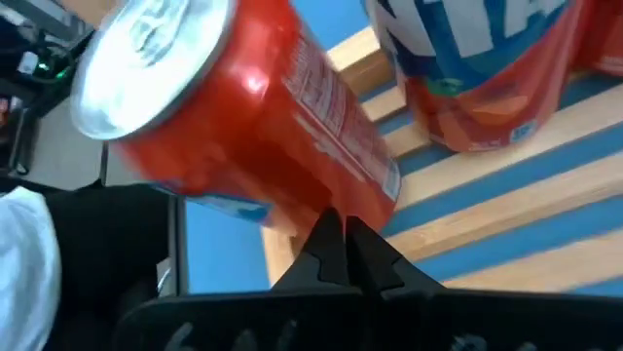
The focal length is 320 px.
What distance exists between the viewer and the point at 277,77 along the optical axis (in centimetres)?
7.5

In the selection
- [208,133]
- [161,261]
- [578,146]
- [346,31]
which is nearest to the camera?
[208,133]

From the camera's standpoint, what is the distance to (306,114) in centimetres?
8.5

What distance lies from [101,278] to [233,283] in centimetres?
45.9

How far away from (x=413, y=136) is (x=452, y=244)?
58mm

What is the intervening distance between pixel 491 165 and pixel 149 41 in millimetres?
142

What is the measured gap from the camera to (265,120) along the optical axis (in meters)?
0.076

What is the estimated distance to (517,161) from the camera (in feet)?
0.459

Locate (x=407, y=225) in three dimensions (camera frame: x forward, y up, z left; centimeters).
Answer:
(15.4, -2.4, -4.6)

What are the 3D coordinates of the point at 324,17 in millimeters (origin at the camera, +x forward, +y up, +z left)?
(237, 120, -9)

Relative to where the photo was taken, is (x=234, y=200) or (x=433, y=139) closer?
(x=234, y=200)

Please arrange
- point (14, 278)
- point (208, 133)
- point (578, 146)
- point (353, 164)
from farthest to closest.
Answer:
point (14, 278)
point (578, 146)
point (353, 164)
point (208, 133)

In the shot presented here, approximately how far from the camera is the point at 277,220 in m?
0.110

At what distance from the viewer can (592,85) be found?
0.446 feet

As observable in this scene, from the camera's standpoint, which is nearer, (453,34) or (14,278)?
(453,34)

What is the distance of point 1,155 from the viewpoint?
2031 mm

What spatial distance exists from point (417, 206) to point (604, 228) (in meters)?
0.069

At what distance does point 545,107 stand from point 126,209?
61.4cm

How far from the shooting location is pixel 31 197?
50.0cm

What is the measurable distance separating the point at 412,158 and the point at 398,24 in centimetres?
9.2

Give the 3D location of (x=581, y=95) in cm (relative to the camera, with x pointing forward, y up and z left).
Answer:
(13.7, 3.6, -11.7)

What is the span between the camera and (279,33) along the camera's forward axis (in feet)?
0.247

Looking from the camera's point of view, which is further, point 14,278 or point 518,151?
point 14,278
